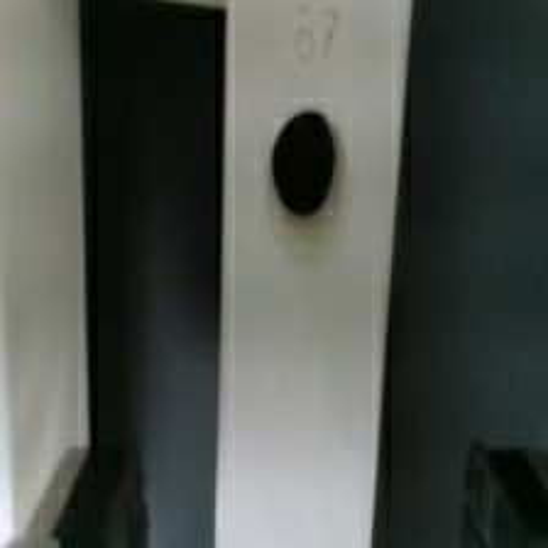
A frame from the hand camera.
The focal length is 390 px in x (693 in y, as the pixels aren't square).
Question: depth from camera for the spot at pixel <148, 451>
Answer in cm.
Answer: It's about 10.8 cm away.

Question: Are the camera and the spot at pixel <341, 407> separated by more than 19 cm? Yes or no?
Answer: no

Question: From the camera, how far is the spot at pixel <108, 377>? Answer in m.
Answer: The depth is 0.105 m.

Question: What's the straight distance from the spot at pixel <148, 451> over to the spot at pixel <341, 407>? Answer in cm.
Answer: Close to 6.0 cm.

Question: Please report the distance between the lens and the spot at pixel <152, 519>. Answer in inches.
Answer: Roughly 4.3 in from the viewpoint.

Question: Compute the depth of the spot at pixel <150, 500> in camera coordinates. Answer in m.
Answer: Roughly 0.110 m from the viewpoint.

